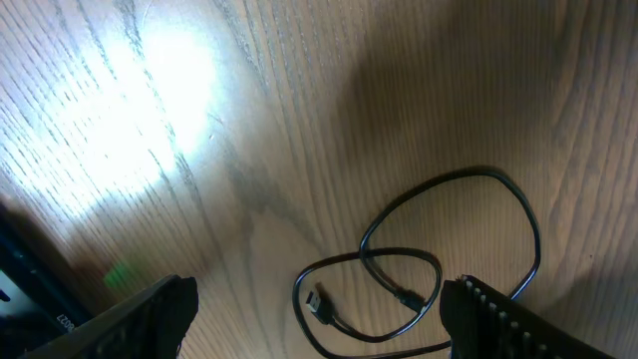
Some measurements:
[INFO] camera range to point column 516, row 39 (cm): 19.7
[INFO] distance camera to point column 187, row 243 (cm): 24.6
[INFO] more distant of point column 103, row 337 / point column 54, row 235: point column 54, row 235
